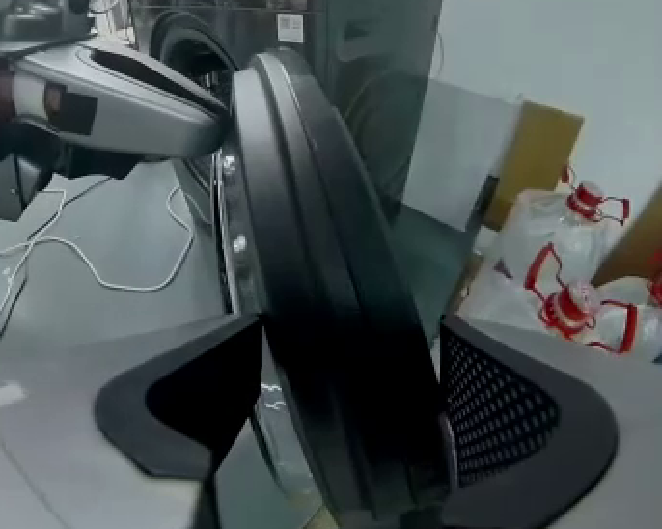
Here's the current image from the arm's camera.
camera depth of the point at (215, 309) ... 0.807 m
the point at (151, 16) ↔ the point at (215, 309) distance ... 0.727 m
nearer to lens (the point at (610, 259) / the point at (531, 83)) ... the point at (531, 83)
true distance the point at (450, 224) to the point at (610, 259) ... 0.578 m
straight-line distance the point at (531, 83) to the point at (153, 271) ... 1.302 m
nearer item, the point at (153, 271) vs the point at (520, 76) ... the point at (520, 76)
the point at (151, 16) distance to camera ... 0.390 m
